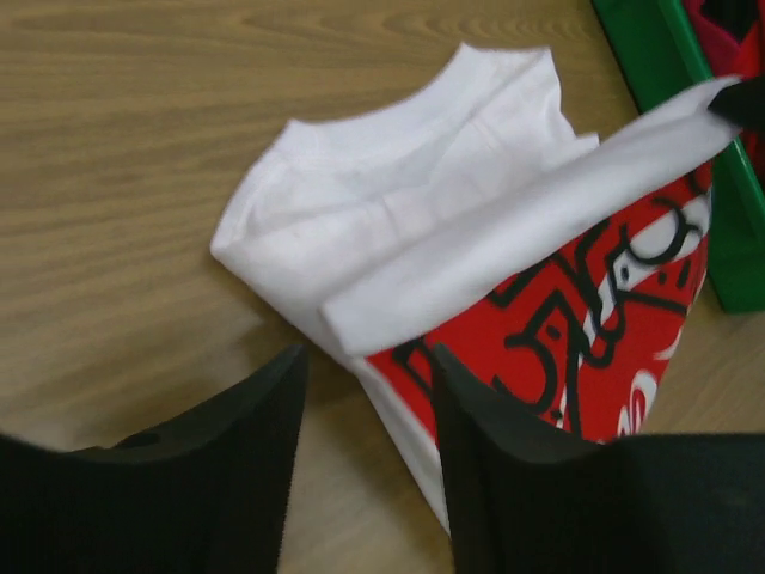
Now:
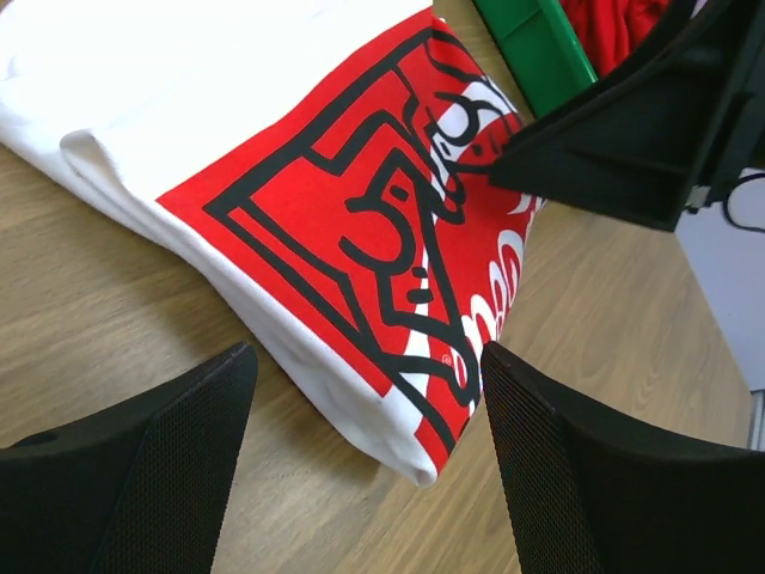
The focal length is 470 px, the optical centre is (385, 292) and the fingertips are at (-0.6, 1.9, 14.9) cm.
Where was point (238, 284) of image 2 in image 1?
[397, 414]
